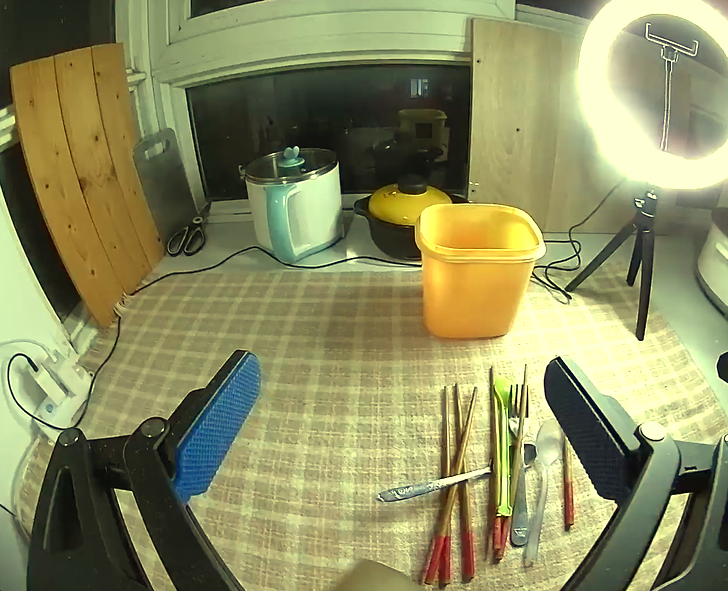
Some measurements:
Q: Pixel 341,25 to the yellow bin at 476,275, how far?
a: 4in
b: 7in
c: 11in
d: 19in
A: d: 19in
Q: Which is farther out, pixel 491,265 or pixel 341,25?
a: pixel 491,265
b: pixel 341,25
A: b: pixel 341,25
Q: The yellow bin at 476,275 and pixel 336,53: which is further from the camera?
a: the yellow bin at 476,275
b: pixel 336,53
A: b: pixel 336,53
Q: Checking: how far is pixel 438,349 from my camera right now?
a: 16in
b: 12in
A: a: 16in
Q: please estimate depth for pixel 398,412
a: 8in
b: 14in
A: b: 14in
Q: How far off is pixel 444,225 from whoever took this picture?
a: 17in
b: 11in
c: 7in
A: a: 17in
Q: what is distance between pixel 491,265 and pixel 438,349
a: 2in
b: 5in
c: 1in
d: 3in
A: b: 5in
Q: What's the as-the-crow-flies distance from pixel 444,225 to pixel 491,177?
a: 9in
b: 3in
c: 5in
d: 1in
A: a: 9in
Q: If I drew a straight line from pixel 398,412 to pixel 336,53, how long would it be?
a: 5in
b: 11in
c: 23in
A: c: 23in
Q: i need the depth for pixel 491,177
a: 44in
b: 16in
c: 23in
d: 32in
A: c: 23in
